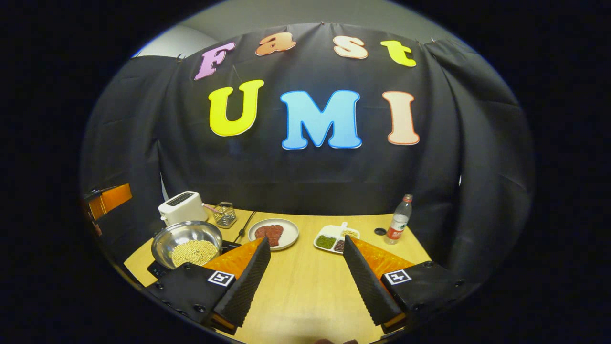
Seen from the camera, of the steel pot at (185,237) and the toaster at (183,208) the further one is the toaster.
In this image, the depth of the table at (306,281) is roughly 0.350 m.
The spot at (424,103) is at a depth of 0.541 m.
